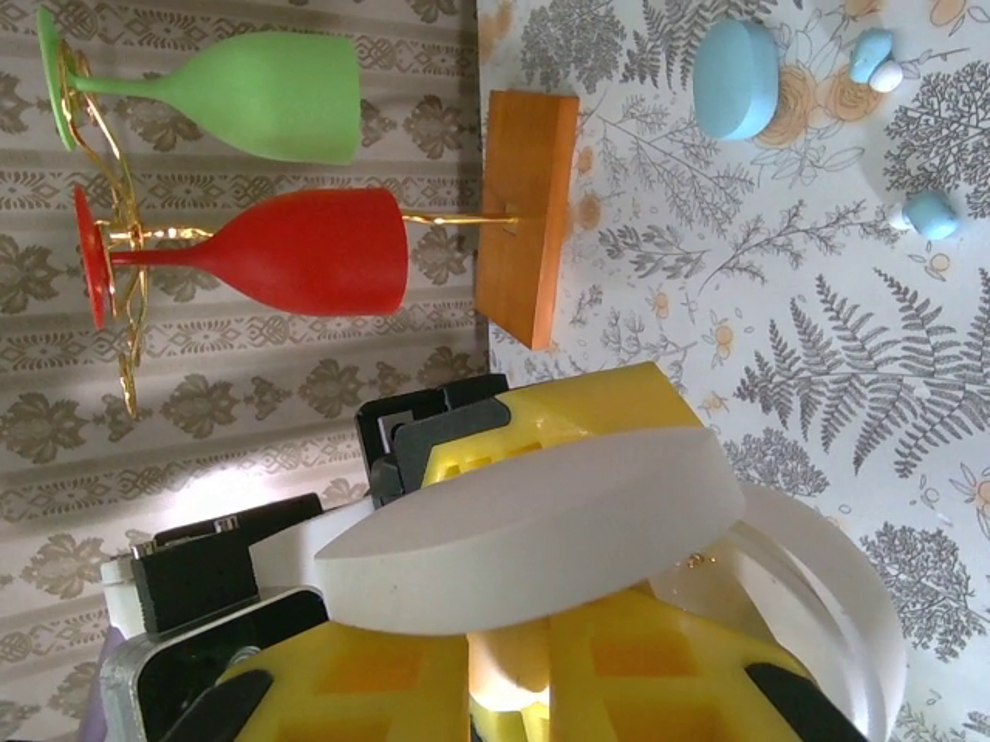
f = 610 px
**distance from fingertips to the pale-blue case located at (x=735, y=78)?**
About 30.8 centimeters.

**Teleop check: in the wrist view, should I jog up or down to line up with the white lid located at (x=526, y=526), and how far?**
3.6 centimeters up.

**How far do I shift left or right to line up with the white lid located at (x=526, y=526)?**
0.1 centimeters right.

